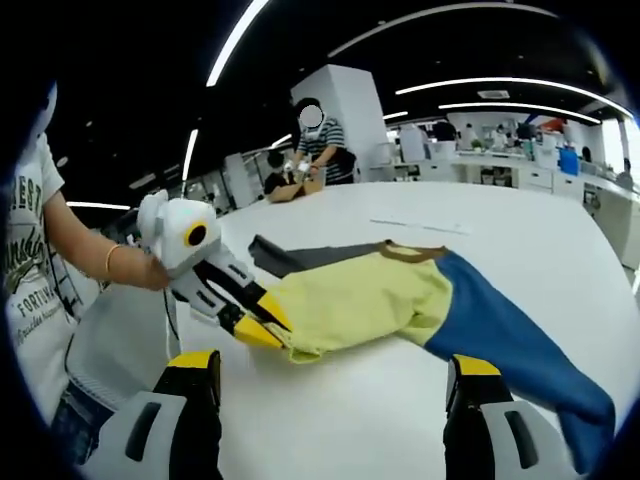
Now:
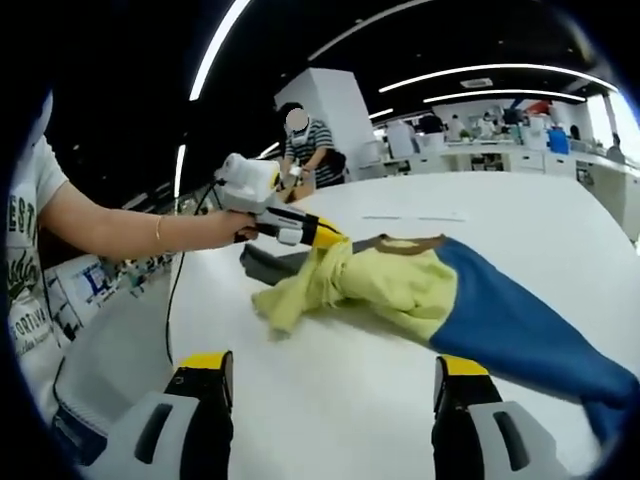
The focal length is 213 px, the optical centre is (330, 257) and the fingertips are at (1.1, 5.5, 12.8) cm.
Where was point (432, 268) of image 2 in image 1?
[431, 278]
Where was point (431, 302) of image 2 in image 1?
[428, 311]
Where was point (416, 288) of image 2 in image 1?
[415, 296]
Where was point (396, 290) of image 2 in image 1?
[397, 296]
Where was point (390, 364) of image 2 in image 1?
[388, 366]
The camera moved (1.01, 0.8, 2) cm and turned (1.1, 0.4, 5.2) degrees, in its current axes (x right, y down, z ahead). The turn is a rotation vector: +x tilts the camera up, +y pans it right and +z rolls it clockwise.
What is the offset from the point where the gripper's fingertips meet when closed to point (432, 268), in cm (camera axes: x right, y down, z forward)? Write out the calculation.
Match in image 1: (431, 278)
Lens distortion: small
Corrected for the turn = (431, 278) rotated by (-1.1, -0.4, -5.2) degrees = (431, 273)
Disparity in y = 273 - 268 = 5 px, too small to triangulate
Depth ≈ 27.1 cm
Right of the camera ≈ 14.1 cm
Down from the camera ≈ 1.5 cm
From the fingertips = (right, down, depth) - fingertips = (14.1, 1.5, 27.1) - (1.1, 5.5, 12.8) = (13.0, -4.0, 14.3) cm
Is that point where the fingertips would close? no
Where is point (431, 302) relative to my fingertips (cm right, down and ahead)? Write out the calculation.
Match in image 1: (428, 311)
Lens distortion: small
Corrected for the turn = (428, 311) rotated by (-1.1, -0.4, -5.2) degrees = (431, 306)
Disparity in y = 306 - 302 = 4 px, too small to triangulate
Depth ≈ 20.9 cm
Right of the camera ≈ 10.9 cm
Down from the camera ≈ 4.8 cm
From the fingertips = (right, down, depth) - fingertips = (10.9, 4.8, 20.9) - (1.1, 5.5, 12.8) = (9.8, -0.7, 8.1) cm
Is that point where the fingertips would close? no
